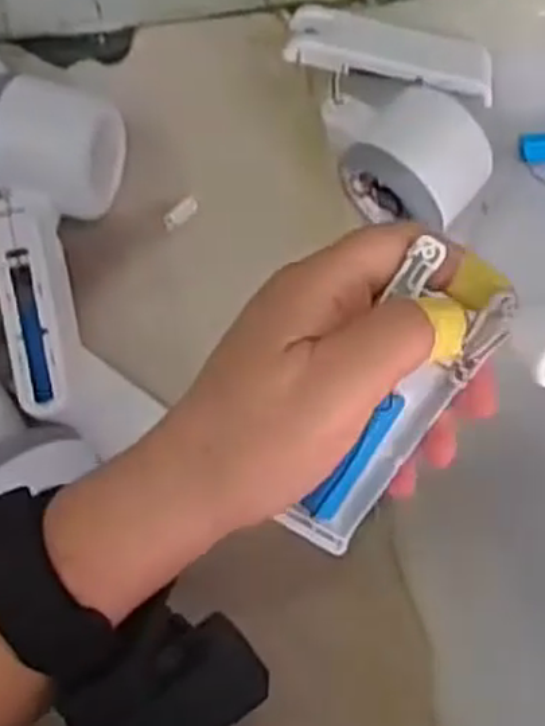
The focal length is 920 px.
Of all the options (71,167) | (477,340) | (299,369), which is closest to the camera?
(299,369)

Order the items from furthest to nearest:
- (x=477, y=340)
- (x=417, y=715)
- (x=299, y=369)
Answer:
(x=417, y=715) → (x=477, y=340) → (x=299, y=369)

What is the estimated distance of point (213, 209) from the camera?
48.4cm

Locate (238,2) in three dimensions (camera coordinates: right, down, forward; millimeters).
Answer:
(-15, -185, 506)

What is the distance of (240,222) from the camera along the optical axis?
1.584 feet

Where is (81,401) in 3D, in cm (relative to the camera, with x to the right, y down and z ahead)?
(-8.4, 1.8, 41.9)

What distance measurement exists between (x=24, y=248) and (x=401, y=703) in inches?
10.70

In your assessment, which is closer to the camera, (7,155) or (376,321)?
(376,321)

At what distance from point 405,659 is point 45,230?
26.0 centimetres

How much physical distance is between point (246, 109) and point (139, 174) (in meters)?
0.065

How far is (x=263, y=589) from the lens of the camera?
0.425m

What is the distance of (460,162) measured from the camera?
1.459 feet

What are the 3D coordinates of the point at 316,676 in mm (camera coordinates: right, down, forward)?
(21, 149, 422)

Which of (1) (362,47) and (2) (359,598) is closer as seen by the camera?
(2) (359,598)

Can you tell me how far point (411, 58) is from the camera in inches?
18.39

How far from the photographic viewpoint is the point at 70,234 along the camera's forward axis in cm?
47.1

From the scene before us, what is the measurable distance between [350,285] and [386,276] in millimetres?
13

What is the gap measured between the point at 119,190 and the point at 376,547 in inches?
8.59

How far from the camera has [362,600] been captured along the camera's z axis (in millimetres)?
425

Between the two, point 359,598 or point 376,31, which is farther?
point 376,31

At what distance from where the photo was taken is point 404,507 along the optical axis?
43.1cm

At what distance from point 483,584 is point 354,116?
0.233 meters

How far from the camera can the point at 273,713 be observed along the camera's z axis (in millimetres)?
420
